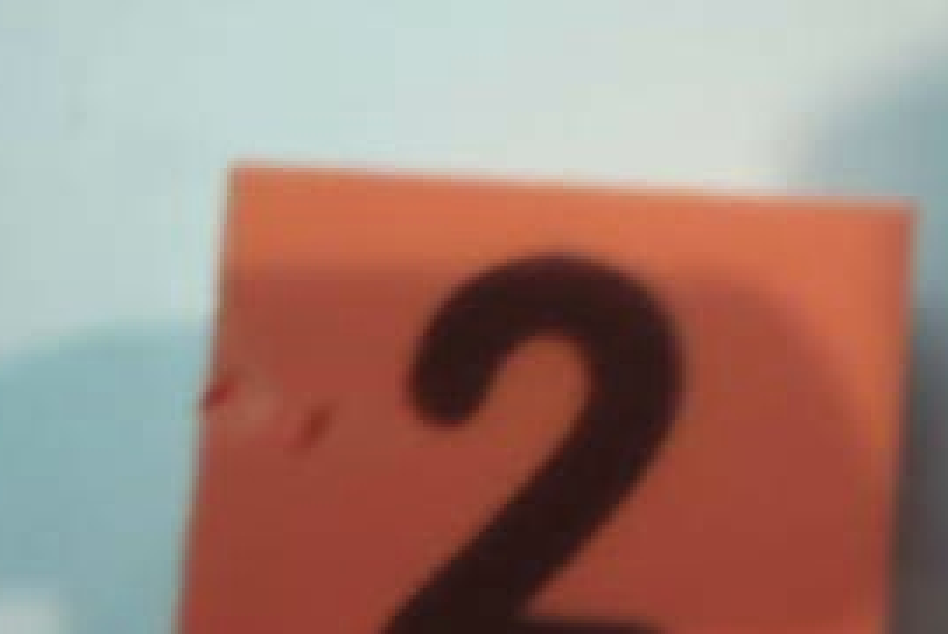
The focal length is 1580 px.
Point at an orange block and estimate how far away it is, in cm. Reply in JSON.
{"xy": [540, 558], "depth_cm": 11.2}
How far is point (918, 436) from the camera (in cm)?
16.1
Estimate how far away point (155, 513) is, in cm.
16.5
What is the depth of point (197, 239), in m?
0.167
